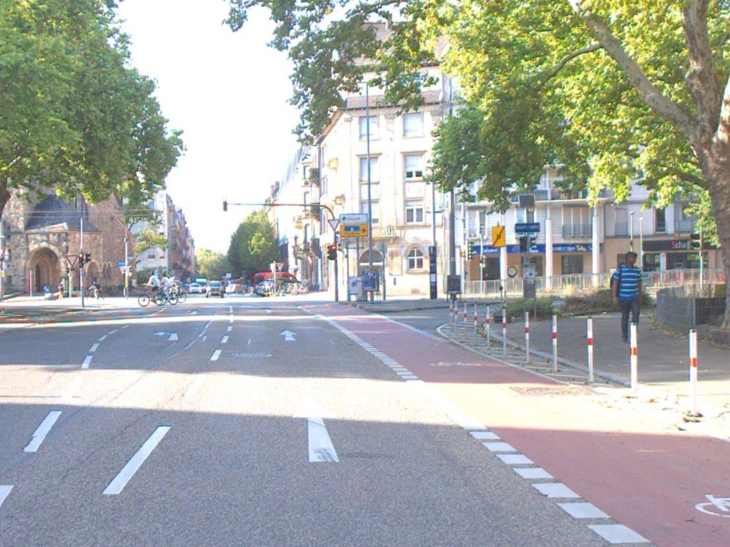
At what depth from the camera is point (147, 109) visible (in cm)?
6404

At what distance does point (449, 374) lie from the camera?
1770cm

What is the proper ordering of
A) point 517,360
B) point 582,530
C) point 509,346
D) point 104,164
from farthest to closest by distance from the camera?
point 104,164 → point 509,346 → point 517,360 → point 582,530

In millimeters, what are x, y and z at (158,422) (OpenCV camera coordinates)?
(-2129, 1464, 11586)

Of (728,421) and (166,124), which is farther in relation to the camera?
(166,124)

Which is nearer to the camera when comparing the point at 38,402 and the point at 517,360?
the point at 38,402

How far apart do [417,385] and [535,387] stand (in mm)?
1624

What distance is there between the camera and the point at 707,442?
10.6 m

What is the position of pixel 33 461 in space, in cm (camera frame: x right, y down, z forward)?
(-269, 145, 909)

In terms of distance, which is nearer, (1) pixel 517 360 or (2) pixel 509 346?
(1) pixel 517 360

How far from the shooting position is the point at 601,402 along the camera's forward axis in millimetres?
13778

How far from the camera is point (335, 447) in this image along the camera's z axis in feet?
33.0

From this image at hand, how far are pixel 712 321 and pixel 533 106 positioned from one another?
7.41 m

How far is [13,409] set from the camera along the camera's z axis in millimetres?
12670

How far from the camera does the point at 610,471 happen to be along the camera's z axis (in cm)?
899

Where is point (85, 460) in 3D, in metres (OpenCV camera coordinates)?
(-2.30, 1.46, 9.21)

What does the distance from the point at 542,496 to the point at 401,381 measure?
28.1ft

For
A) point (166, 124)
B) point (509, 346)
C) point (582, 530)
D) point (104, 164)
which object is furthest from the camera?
point (166, 124)

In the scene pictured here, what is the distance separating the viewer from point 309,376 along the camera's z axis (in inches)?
676

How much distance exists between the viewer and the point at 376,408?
13.1 metres

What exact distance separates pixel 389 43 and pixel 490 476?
22724 mm

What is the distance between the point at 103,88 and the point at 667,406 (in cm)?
4197

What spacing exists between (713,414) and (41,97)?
3498 centimetres
